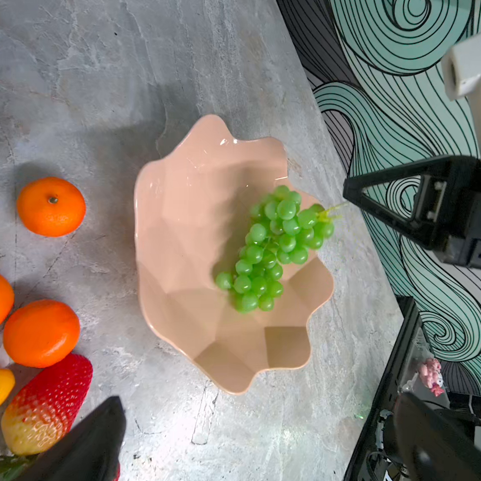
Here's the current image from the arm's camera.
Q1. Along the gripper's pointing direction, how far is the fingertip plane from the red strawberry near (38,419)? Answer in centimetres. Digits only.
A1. 5.3

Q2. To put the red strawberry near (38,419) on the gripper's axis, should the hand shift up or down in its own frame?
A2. down

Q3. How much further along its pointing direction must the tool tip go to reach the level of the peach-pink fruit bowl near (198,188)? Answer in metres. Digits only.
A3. 0.229

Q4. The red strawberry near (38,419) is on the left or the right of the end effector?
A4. left

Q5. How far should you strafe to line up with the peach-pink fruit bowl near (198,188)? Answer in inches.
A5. 2.6 left

